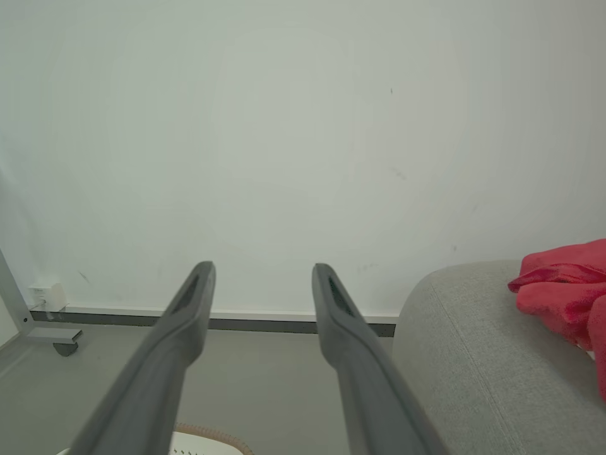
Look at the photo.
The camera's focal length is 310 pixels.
Say the depth of the surface at (519, 170). I need it in centimetres.
Answer: Somewhere near 66.7 centimetres.
Now find how far the surface at (418, 98) is from the seat at pixel (469, 354). I need it in centimetres.
Answer: Approximately 48.4 centimetres.
I'm wondering how far the surface at (4, 146) is from the surface at (492, 378). I need it in centimetres.
Answer: approx 113.9 centimetres
distance from camera to the seat at pixel (469, 354) in centimetres?
Answer: Roughly 34.3 centimetres from the viewpoint.
How much distance separates the camera from the surface at (416, 335) in centimetres?
Answer: Roughly 44.2 centimetres from the viewpoint.
For the surface at (492, 378) and the surface at (387, 296), whose distance to the camera is larger?
Answer: The surface at (387, 296) is further.
Tell me the distance from the viewpoint to the surface at (418, 98). I need it in centimetres.
Answer: I'd estimate 63.7 centimetres.
Give me the depth of the surface at (4, 146). I need it in centimetres.
Answer: About 74.2 centimetres from the camera.
